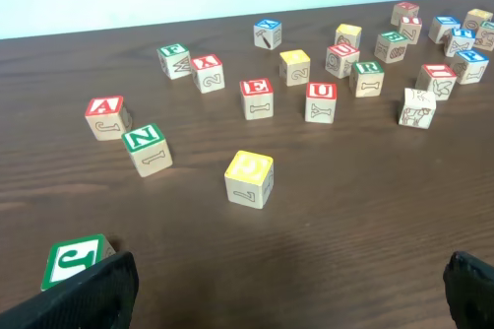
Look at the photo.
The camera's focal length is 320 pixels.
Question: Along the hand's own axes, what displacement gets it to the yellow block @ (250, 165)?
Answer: 0.029 meters left, 0.043 meters down, 0.148 meters forward

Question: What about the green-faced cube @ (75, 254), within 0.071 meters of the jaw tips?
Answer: No

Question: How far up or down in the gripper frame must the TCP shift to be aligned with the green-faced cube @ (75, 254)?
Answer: 0.064 meters down

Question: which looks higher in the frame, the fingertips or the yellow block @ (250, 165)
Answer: The yellow block @ (250, 165)

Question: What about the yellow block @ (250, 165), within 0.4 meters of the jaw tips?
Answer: Yes

